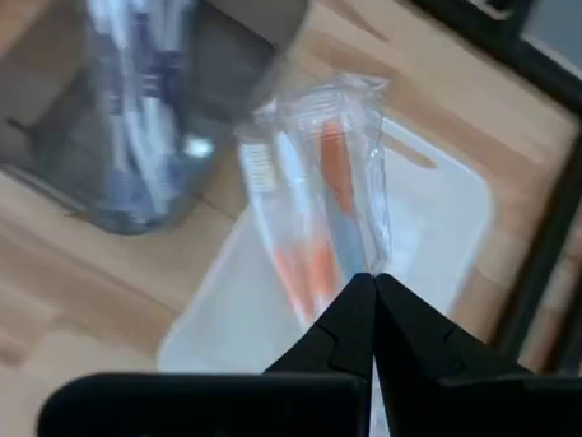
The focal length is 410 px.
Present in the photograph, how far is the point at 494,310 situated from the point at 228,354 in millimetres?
217

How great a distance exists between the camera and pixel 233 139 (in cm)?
32.6

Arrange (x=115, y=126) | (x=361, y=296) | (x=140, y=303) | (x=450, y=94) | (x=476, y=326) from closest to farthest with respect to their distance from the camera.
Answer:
(x=361, y=296)
(x=115, y=126)
(x=140, y=303)
(x=476, y=326)
(x=450, y=94)

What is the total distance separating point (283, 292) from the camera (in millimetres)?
314

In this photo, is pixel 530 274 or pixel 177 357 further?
pixel 530 274

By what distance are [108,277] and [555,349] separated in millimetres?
361

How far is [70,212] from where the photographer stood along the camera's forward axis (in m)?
0.306

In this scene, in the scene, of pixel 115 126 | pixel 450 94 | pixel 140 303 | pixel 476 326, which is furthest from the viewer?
pixel 450 94

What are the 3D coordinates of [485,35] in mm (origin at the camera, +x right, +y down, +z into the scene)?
(171, -161, 346)

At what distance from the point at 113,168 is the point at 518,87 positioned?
34.8 centimetres

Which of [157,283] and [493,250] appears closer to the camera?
[157,283]

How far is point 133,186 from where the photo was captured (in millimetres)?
288

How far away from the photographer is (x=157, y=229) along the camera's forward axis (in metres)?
0.308

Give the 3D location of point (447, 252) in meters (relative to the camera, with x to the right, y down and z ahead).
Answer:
(0.131, 0.029, 0.332)

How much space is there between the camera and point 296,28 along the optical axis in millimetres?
344

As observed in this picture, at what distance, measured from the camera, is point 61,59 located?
0.320 meters

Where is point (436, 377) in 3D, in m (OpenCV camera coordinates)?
(0.021, 0.023, 0.057)

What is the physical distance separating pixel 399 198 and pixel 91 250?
23.4 centimetres

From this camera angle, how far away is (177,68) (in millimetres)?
294

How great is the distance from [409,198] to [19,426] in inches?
12.46

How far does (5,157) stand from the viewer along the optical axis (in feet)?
1.005

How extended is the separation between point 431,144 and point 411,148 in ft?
0.059

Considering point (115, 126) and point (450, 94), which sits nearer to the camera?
point (115, 126)
